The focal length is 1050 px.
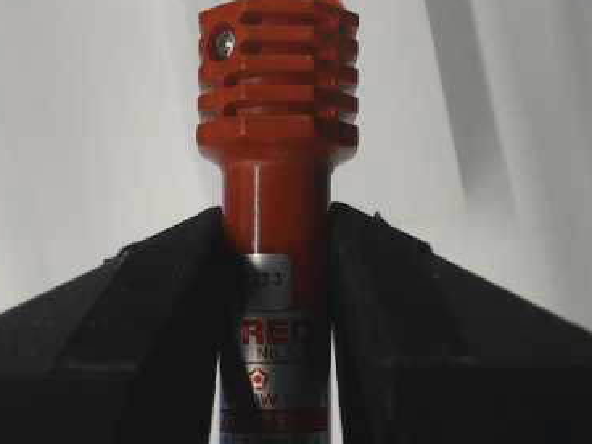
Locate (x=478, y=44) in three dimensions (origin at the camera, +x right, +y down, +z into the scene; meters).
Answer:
(0.044, -0.043, 0.254)

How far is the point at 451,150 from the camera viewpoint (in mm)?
239

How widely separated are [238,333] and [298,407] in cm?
1.3

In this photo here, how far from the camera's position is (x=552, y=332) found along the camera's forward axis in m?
0.09

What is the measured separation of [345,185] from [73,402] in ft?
0.54

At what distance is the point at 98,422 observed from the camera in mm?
76

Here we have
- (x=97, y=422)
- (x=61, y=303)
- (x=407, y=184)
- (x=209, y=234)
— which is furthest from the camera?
(x=407, y=184)

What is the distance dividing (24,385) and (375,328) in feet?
0.11

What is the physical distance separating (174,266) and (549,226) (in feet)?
0.51

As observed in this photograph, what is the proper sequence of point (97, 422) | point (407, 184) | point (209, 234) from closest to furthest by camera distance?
point (97, 422), point (209, 234), point (407, 184)

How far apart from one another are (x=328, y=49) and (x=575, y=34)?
0.396ft

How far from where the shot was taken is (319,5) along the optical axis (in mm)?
153

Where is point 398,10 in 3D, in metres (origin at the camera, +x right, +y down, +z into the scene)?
(0.023, -0.048, 0.238)

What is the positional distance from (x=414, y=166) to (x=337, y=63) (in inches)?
3.47

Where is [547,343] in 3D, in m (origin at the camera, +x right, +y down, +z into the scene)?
(0.022, 0.010, 0.090)

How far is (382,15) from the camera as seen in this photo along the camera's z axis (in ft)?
0.78

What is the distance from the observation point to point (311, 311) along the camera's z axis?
0.488 ft

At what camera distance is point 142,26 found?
25.5 centimetres

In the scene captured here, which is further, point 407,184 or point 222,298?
point 407,184

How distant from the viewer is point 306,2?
15.1 centimetres

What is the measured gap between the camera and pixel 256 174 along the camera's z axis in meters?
0.15

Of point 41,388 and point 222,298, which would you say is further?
point 222,298

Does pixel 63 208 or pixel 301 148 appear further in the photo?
pixel 63 208
